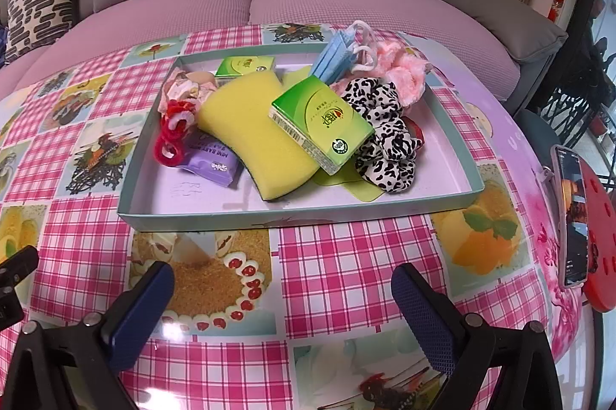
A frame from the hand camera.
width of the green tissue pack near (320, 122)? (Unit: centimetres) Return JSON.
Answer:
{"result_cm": 6.4}
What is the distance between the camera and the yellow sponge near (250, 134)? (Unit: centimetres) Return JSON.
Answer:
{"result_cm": 18.8}
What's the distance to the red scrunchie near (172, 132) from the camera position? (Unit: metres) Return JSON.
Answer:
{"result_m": 0.189}
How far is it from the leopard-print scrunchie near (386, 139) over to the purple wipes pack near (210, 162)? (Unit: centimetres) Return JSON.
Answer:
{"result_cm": 14.0}
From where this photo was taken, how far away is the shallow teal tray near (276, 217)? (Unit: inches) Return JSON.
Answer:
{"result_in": 7.0}
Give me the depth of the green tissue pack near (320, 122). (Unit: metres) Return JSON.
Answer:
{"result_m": 0.170}
